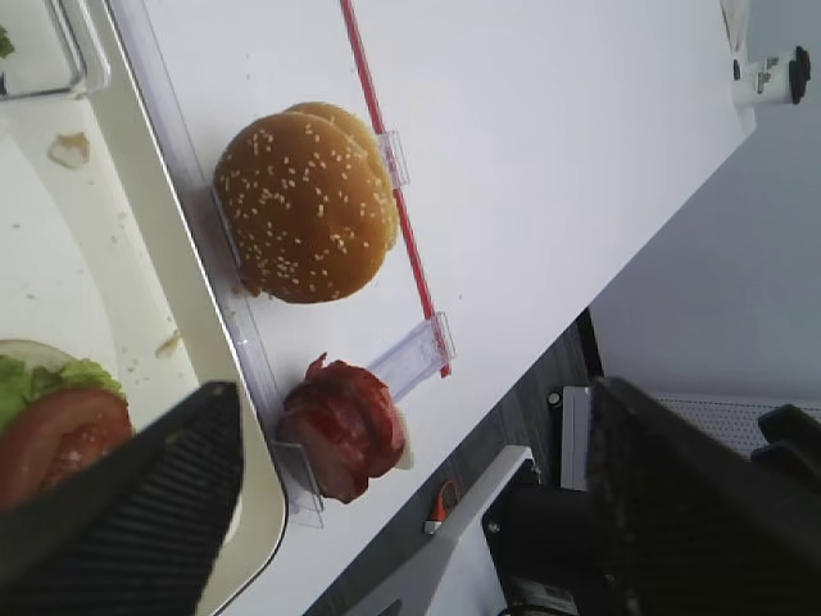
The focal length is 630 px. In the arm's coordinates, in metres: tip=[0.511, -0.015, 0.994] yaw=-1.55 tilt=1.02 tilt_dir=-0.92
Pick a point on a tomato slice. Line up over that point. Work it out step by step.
Tomato slice: at (69, 429)
Where the gripper would land: (19, 404)
Offset right in the picture ≈ 0.014 m
Offset up in the picture ≈ -0.009 m
Picture right, in the arm's axes = (cos(yaw), sin(yaw)) = (cos(-1.55), sin(-1.55)) = (0.021, -1.000)
Picture up, in the arm's axes = (-sin(yaw), cos(yaw)) = (1.000, 0.021)
Move = offset right × picture right + offset up × picture up = 0.014 × (0.021, -1.000) + (-0.009) × (1.000, 0.021) = (-0.009, -0.014) m
New position = tip + move = (0.511, -0.015) + (-0.009, -0.014) = (0.502, -0.029) m
Length of the move = √((-0.009)² + (-0.014)²) = 0.017 m
Lined up to begin with (within 0.02 m)? 0.017 < 0.02, so yes
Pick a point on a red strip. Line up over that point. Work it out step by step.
Red strip: at (366, 80)
Where the gripper would land: (19, 404)
Offset right in the picture ≈ 0.203 m
Offset up in the picture ≈ 0.205 m
Picture right, in the arm's axes = (cos(yaw), sin(yaw)) = (cos(-1.55), sin(-1.55)) = (0.021, -1.000)
Picture up, in the arm's axes = (-sin(yaw), cos(yaw)) = (1.000, 0.021)
Move = offset right × picture right + offset up × picture up = 0.203 × (0.021, -1.000) + 0.205 × (1.000, 0.021) = (0.209, -0.199) m
New position = tip + move = (0.511, -0.015) + (0.209, -0.199) = (0.720, -0.214) m
Length of the move = √(0.209² + (-0.199)²) = 0.289 m
Lined up to begin with (within 0.02 m)? 0.289 ≥ 0.02, so no
